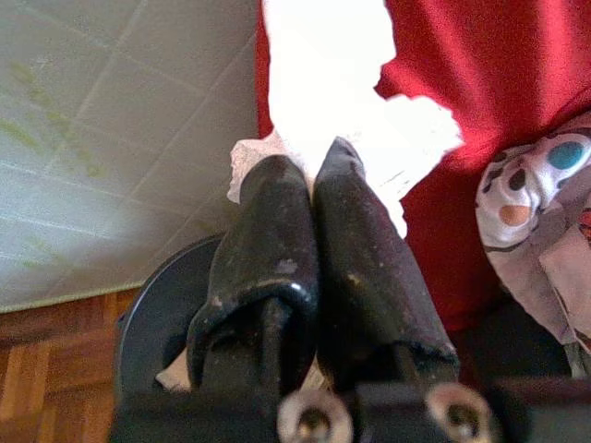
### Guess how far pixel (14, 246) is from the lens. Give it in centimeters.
56.0 centimeters

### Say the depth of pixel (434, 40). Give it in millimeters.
204 millimeters

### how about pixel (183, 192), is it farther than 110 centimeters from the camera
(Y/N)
N

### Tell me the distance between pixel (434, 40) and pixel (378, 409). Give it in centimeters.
20.6 centimeters

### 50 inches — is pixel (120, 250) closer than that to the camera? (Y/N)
Y

